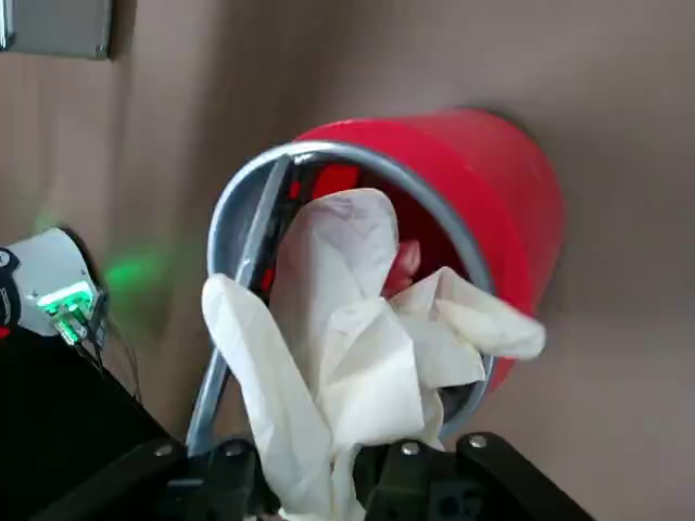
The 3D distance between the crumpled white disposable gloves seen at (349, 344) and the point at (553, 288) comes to 11.3 in.
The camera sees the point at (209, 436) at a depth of 5.6 in.
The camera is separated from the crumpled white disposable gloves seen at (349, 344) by 4.9 in.
